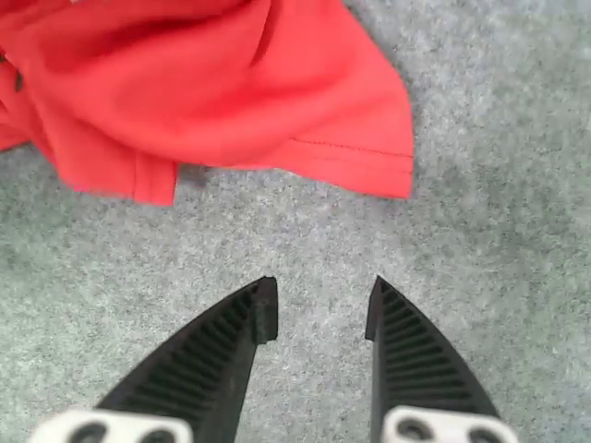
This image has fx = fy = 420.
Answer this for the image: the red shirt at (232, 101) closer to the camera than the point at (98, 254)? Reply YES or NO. YES
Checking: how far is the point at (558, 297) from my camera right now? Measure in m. Approx. 0.223 m
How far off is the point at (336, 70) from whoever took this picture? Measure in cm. Approx. 17.5 cm
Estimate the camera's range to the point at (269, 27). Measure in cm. Approx. 16.4 cm
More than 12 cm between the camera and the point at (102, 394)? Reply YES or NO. YES
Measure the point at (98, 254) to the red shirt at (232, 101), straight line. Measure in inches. Approx. 4.0 in
